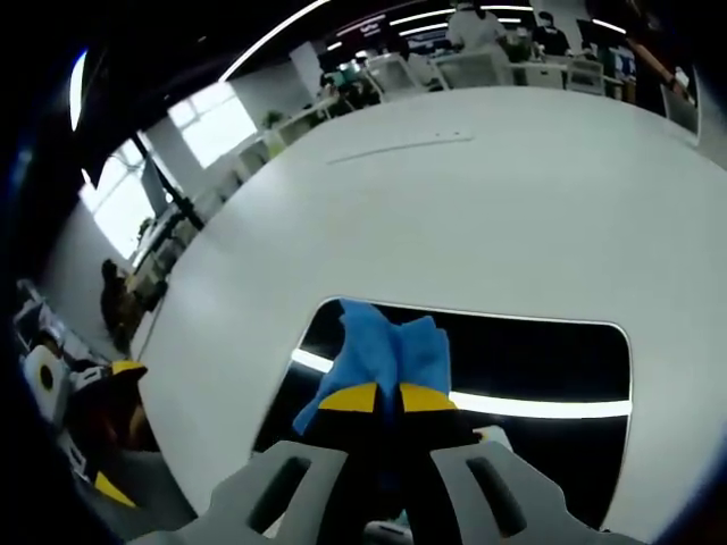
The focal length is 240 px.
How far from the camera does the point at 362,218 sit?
0.853 ft

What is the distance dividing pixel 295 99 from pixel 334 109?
2065 millimetres

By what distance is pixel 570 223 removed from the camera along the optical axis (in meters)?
0.154

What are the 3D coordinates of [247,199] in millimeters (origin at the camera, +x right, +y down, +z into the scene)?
(-344, -209, 543)

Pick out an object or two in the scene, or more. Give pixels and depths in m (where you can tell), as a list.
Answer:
- dark rectangular mirror (534, 370)
- blue cleaning cloth (385, 348): 0.116 m

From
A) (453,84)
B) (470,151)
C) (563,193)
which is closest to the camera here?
(563,193)

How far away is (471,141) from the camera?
304 mm

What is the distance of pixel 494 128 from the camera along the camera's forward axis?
0.315 m

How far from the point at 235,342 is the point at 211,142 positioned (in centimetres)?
512.5

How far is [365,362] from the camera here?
0.379 ft

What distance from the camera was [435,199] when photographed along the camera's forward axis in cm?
23.7

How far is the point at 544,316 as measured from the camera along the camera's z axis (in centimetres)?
12.3

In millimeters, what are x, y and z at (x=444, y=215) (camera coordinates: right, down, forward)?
(64, -60, 216)

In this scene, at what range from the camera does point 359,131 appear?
0.557 meters

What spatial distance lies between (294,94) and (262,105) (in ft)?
2.800

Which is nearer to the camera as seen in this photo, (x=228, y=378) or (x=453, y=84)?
(x=228, y=378)

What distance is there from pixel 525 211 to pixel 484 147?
0.528 ft

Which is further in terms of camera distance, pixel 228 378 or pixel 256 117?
pixel 256 117
